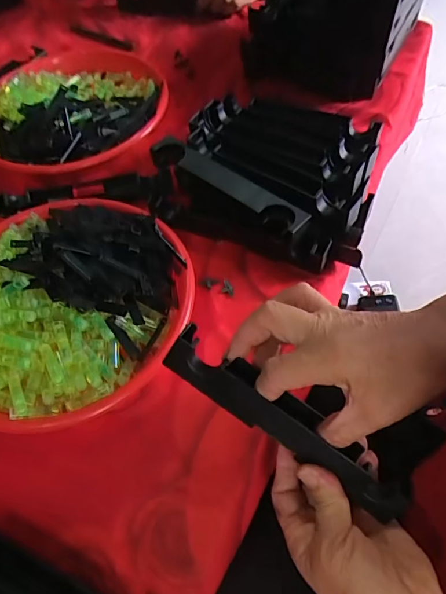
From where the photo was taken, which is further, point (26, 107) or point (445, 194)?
point (445, 194)

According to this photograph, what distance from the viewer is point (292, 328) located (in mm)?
294

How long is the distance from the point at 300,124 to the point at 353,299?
46.7cm

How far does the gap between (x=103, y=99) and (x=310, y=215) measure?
14.42 inches

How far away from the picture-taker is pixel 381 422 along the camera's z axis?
284 mm

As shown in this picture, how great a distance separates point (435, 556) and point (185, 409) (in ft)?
0.70

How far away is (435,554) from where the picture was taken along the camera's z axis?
30.5 cm

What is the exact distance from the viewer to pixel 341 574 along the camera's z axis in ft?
0.84

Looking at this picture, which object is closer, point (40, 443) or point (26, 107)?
point (40, 443)

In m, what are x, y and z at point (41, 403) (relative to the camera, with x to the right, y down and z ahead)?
(-0.154, 0.090, 0.374)

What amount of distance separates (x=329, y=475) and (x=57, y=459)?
0.712ft

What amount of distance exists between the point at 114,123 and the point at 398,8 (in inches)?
14.04

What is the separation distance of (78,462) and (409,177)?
48.10 inches

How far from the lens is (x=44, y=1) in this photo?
0.79 m

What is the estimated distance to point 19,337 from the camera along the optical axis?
1.301ft

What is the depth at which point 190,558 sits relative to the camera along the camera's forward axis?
0.32m

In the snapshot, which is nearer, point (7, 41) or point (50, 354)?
point (50, 354)

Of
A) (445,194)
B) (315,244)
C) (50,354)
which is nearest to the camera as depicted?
(50,354)

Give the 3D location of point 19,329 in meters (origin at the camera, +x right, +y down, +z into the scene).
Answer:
(-0.182, 0.029, 0.397)

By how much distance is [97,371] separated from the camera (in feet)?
1.25

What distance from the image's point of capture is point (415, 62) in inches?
25.98

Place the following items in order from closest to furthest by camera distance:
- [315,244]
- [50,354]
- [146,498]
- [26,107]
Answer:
[146,498]
[50,354]
[315,244]
[26,107]

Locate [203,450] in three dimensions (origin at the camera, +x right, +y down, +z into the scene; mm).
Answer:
(-16, 125, 355)
